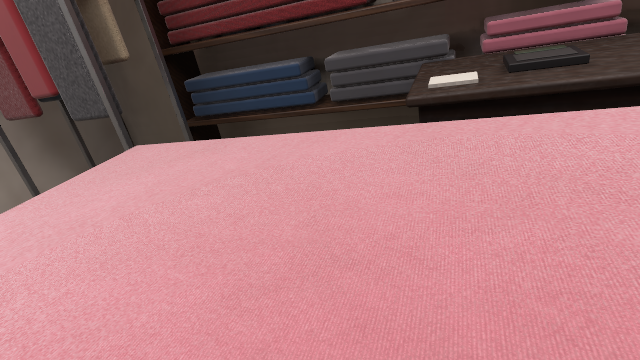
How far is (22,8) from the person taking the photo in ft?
5.680

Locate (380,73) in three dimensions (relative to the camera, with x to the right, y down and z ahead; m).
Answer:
(0.342, -0.602, 2.028)

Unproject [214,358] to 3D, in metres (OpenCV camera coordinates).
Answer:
(-0.120, 0.203, 0.409)

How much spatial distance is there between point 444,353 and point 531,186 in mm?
374

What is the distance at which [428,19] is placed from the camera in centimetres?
216.3

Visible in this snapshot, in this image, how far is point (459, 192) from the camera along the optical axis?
24.86 inches

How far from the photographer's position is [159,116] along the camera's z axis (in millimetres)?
3201

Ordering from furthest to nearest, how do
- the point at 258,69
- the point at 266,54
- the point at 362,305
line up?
the point at 266,54
the point at 258,69
the point at 362,305

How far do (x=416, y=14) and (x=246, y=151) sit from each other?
5.385 feet

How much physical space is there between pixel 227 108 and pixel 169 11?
0.688 metres

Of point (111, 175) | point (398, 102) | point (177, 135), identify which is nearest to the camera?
point (111, 175)

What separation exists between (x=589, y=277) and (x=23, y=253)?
38.63 inches

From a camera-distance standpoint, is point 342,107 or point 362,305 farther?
point 342,107

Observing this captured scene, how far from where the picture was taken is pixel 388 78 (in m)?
2.028

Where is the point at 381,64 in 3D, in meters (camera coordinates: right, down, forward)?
(0.345, -0.648, 2.013)

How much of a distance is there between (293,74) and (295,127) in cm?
64.6

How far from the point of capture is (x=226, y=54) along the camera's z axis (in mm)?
2707

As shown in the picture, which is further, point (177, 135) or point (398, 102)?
point (177, 135)

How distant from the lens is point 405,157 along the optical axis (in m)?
0.811

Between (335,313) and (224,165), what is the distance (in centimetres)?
66.1

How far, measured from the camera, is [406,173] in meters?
0.738

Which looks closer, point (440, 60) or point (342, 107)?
point (440, 60)

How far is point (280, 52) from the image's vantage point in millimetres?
2561
